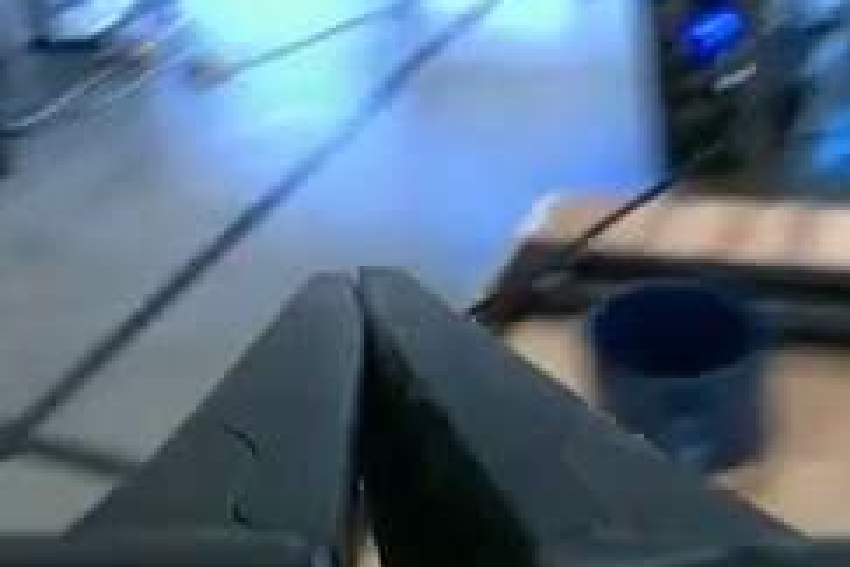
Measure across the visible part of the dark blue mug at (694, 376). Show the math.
True span ~ 8.8 cm
Opposite edges: (596, 376), (764, 376)
Span in pixels = 764 - 596 = 168 px
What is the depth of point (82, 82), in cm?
479.7
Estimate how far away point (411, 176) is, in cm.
329.7
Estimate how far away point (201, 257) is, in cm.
310.1
